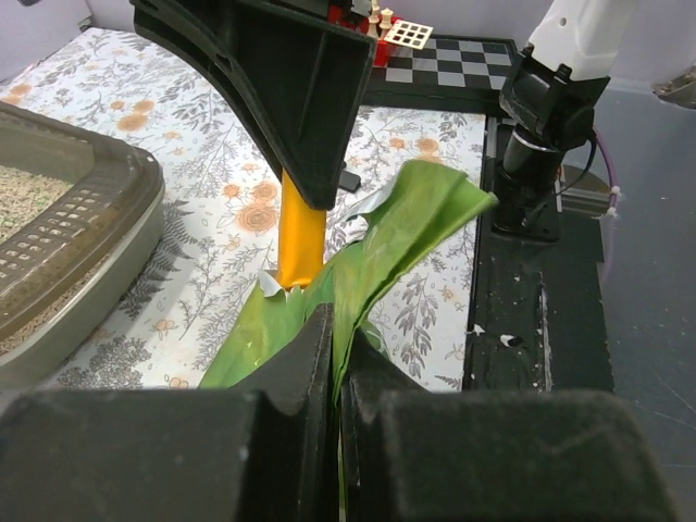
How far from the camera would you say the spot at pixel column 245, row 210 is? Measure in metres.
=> 0.479 m
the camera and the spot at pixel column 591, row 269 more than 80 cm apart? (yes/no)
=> no
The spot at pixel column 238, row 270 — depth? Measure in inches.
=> 16.8 in
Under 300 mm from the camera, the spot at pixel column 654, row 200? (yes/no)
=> no
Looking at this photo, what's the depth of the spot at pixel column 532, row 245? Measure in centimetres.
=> 45.1 cm
